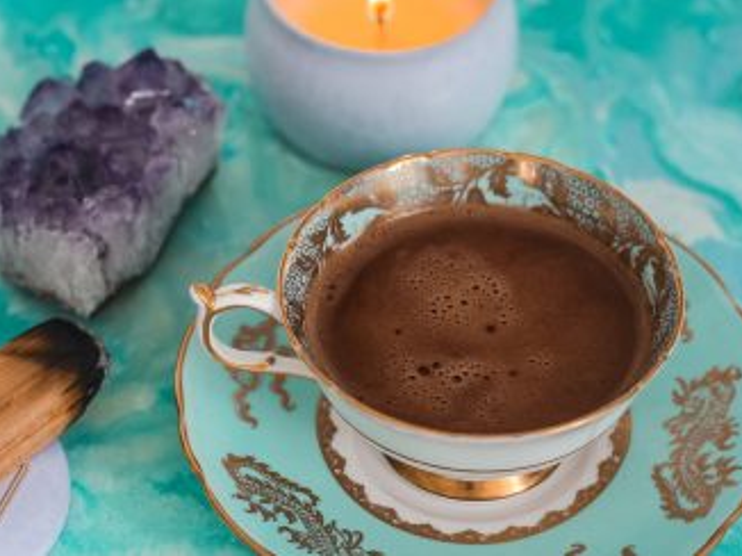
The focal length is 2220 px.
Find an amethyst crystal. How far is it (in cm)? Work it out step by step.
Location: (96, 176)
Edge pixels: (7, 276), (190, 74)
Size in pixels = √((190 - 7)² + (276 - 74)²) = 273 px
Real size ≈ 7.2 cm
Depth = focal length × real size / size in pixels = 2220 × 7.2 / 273 = 58.5 cm
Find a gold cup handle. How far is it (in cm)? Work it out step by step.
Location: (235, 301)
Edge pixels: (196, 283), (312, 377)
Size in pixels = √((312 - 196)² + (377 - 283)²) = 149 px
Real size ≈ 3.5 cm
Depth = focal length × real size / size in pixels = 2220 × 3.5 / 149 = 52.1 cm
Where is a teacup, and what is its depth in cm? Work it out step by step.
Location: (447, 187)
Edge pixels: (196, 329), (679, 288)
Size in pixels = √((679 - 196)² + (329 - 288)²) = 485 px
Real size ≈ 11.7 cm
Depth = focal length × real size / size in pixels = 2220 × 11.7 / 485 = 53.6 cm
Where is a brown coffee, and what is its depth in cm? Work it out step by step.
Location: (476, 320)
Edge pixels: (308, 311), (649, 329)
Size in pixels = √((649 - 308)² + (329 - 311)²) = 341 px
Real size ≈ 8.2 cm
Depth = focal length × real size / size in pixels = 2220 × 8.2 / 341 = 53.4 cm
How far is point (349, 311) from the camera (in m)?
0.54
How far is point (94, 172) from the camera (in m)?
0.58
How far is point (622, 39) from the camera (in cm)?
65.5
